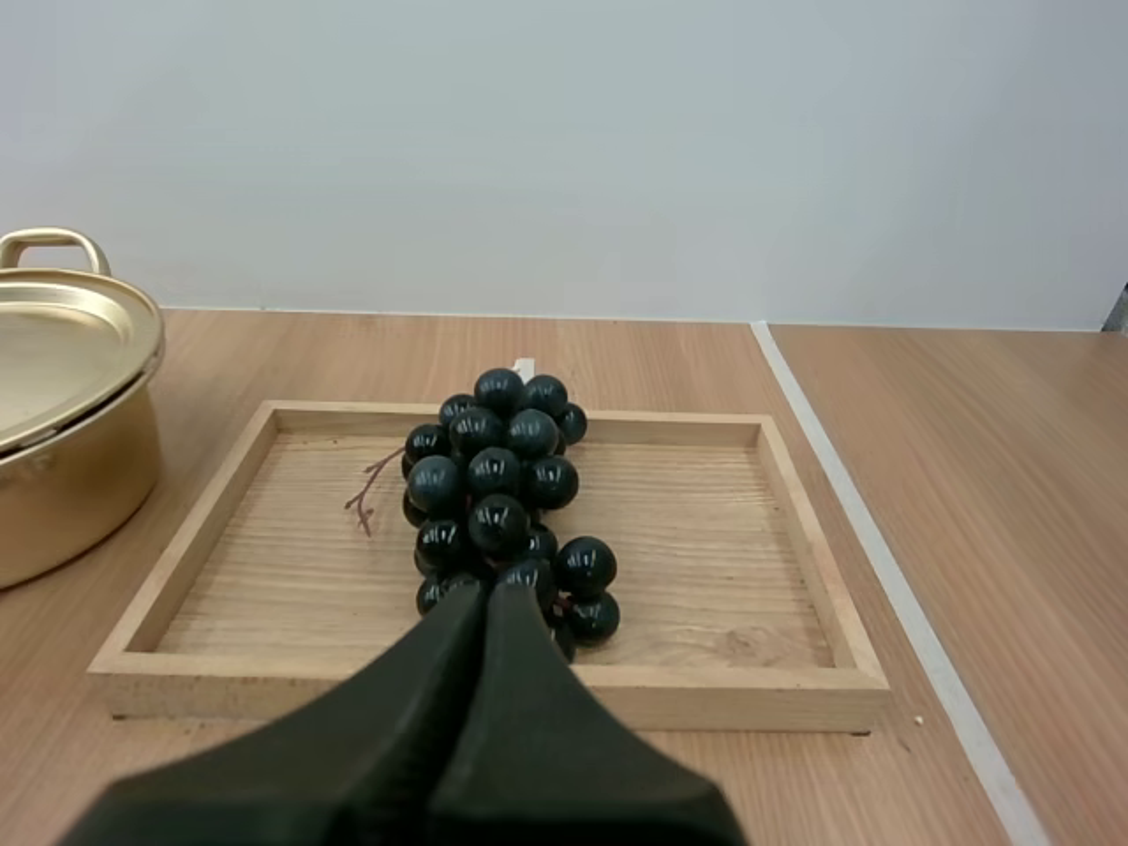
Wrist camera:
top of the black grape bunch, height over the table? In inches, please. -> approx. 2.7 in
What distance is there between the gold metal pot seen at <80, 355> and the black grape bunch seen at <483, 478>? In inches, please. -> approx. 7.4 in
